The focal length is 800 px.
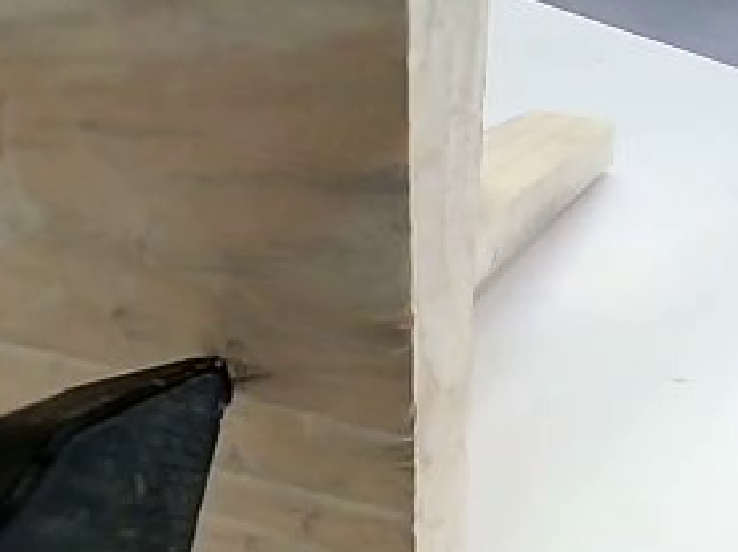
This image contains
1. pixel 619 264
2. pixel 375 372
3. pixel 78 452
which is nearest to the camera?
pixel 78 452

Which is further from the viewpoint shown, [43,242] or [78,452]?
[43,242]

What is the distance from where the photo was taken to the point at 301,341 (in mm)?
97

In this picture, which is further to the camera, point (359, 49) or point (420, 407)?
point (420, 407)

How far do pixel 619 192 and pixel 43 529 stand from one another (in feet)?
0.887

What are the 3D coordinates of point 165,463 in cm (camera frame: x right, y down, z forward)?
(-2.1, 1.9, 8.5)

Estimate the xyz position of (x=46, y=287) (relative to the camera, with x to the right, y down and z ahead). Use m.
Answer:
(-0.039, 0.002, 0.104)

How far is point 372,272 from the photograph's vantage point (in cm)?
8.8

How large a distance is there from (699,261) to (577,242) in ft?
0.133

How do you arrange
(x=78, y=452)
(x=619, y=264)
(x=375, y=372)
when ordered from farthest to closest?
(x=619, y=264) > (x=375, y=372) > (x=78, y=452)

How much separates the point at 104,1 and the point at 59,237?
30 mm

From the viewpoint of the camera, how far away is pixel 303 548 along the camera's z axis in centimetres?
11.9

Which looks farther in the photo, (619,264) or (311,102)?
(619,264)

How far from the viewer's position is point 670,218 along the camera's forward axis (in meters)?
0.283

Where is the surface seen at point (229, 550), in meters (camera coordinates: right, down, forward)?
(-0.021, 0.042, 0.125)

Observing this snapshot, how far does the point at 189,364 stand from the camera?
0.097 meters

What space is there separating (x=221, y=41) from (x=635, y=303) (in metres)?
0.183

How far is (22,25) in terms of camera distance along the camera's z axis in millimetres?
85

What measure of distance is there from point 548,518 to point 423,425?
0.235 feet

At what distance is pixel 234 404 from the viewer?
106 millimetres

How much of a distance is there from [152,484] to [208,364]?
19 millimetres

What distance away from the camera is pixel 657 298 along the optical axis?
0.774 ft

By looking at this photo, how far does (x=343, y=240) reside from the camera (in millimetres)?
87
